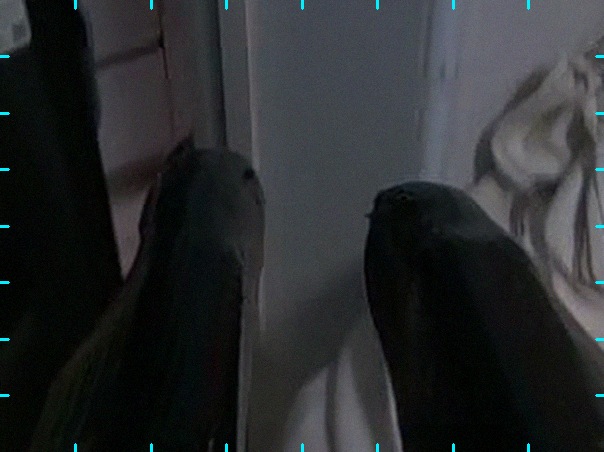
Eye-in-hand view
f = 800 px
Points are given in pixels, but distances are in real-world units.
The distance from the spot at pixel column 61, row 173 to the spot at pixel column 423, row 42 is 9.6 inches.
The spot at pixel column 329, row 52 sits 15.2 inches from the camera.
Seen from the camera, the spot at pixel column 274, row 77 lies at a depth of 16.9 inches.
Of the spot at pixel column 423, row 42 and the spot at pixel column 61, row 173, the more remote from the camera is the spot at pixel column 61, row 173.
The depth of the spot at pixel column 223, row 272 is 2.8 inches.
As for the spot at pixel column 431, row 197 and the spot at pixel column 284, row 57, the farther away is the spot at pixel column 284, row 57.
